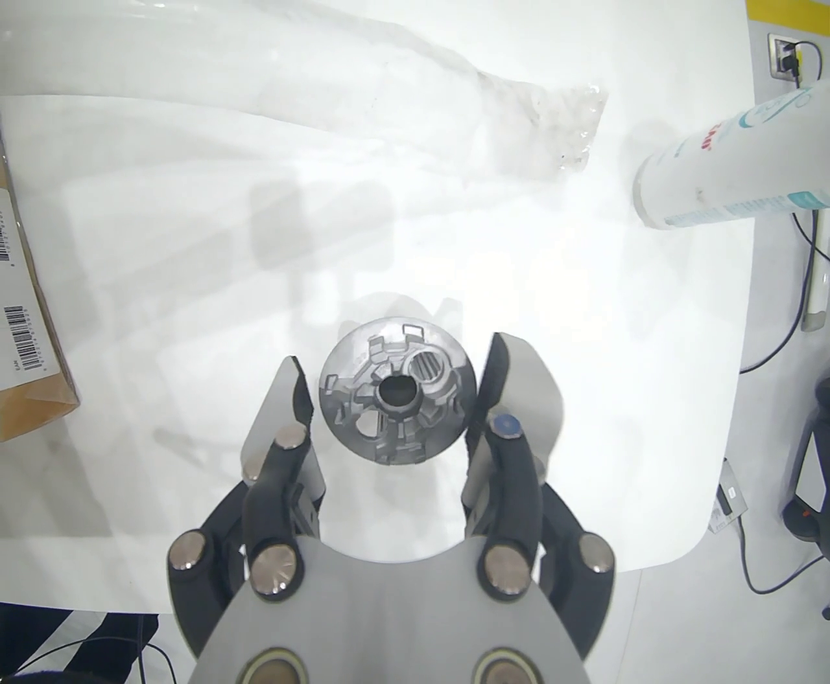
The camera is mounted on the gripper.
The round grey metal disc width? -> Best guess: 2.1 in.
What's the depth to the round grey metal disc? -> I'd say 4.3 in.
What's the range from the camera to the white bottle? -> Estimated at 3.9 in.
